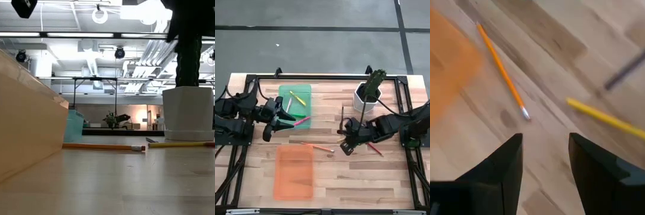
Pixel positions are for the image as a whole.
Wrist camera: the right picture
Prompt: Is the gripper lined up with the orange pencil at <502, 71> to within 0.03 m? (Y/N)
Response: N

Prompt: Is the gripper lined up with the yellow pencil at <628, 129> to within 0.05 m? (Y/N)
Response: N

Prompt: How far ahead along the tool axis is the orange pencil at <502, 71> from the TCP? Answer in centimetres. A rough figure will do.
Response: ~20 cm

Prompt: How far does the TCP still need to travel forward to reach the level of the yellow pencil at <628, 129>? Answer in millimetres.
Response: ~122 mm

